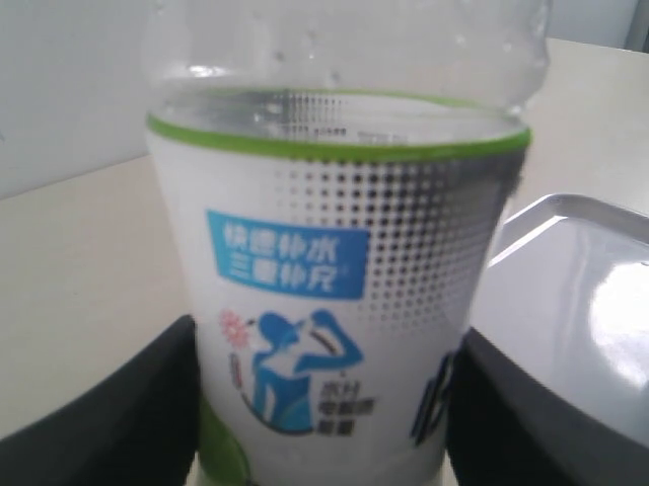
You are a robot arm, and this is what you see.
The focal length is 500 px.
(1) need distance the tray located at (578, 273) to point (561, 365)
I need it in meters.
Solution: roughly 0.078 m
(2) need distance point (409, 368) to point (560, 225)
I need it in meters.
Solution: roughly 0.288 m
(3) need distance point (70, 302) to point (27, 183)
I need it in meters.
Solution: roughly 0.150 m
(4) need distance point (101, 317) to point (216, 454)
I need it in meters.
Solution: roughly 0.184 m
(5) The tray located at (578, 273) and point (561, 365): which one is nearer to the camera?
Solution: Looks like point (561, 365).
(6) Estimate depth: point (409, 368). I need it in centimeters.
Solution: 8.2 cm, roughly.
